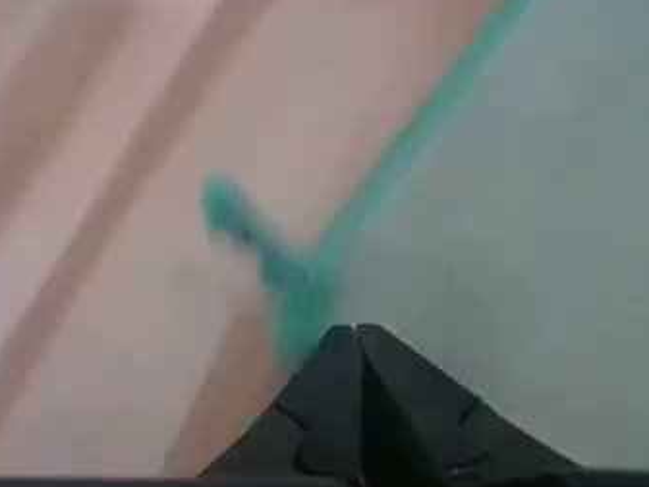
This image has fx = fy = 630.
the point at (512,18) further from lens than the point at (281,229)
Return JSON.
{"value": true}
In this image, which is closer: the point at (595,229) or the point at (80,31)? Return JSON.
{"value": "point at (595,229)"}
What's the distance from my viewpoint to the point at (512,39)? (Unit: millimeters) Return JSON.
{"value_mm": 161}
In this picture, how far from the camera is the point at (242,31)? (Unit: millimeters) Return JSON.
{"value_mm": 164}
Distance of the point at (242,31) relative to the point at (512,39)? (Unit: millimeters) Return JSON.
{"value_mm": 70}
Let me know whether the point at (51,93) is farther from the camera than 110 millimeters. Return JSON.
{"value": true}
